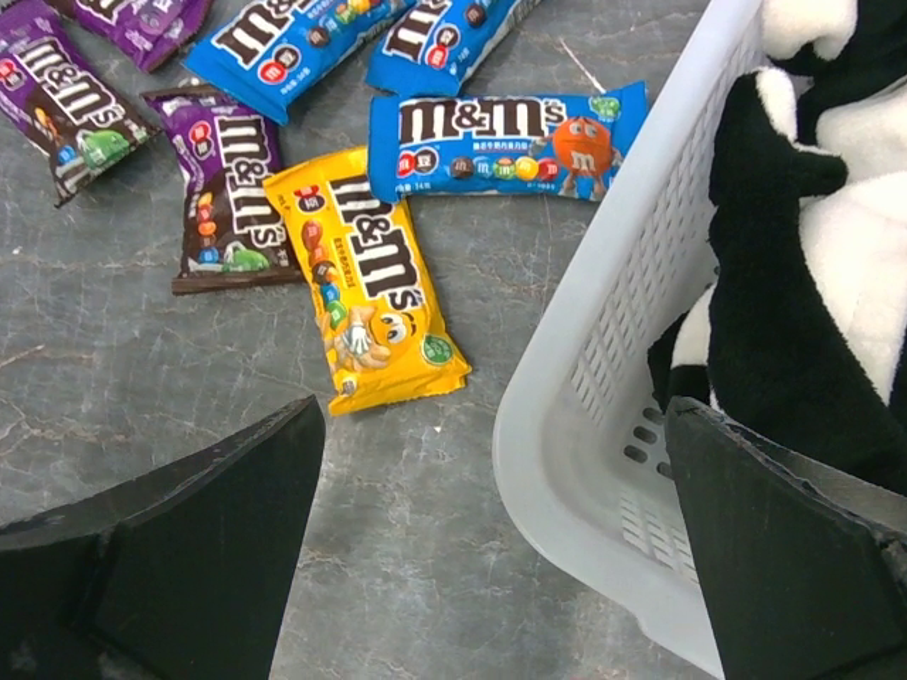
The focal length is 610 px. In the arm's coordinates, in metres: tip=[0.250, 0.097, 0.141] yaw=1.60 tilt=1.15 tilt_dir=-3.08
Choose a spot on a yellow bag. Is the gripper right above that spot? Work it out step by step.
Yellow bag: pixel (362, 284)
Where the gripper would land: (498, 425)
Offset right in the image: about -0.066 m
Offset up in the image: about 0.073 m
Image right, in the arm's axes = (cos(yaw), sin(yaw)) = (cos(1.60), sin(1.60)) = (-0.029, 1.000)
Image up, in the arm's axes = (-sin(yaw), cos(yaw)) = (-1.000, -0.029)
Move = offset right * image right + offset up * image up = -0.066 * (-0.029, 1.000) + 0.073 * (-1.000, -0.029) = (-0.071, -0.068) m
New position = tip + move = (0.250, 0.097) + (-0.071, -0.068) = (0.179, 0.029) m
Distance to move = sqrt((-0.071)^2 + (-0.068)^2) = 0.098 m
Lined up (within 0.02 m)? 0.098 >= 0.02, so no
